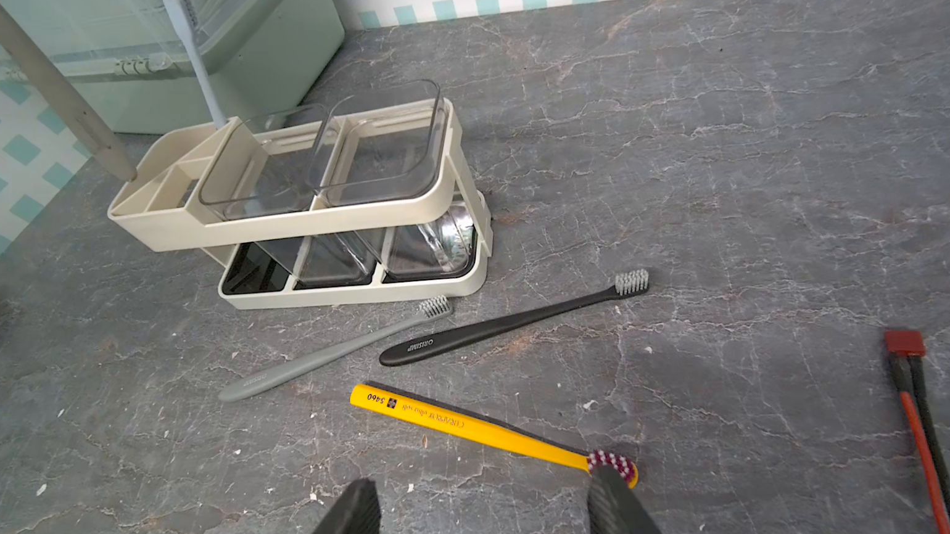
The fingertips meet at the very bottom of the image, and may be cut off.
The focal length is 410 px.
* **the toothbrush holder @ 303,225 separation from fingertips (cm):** 20.3
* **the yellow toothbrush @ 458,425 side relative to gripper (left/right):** left
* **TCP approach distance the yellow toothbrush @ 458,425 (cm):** 12.4
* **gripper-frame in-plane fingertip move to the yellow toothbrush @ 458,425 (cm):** left: 1.2 / down: 10.0
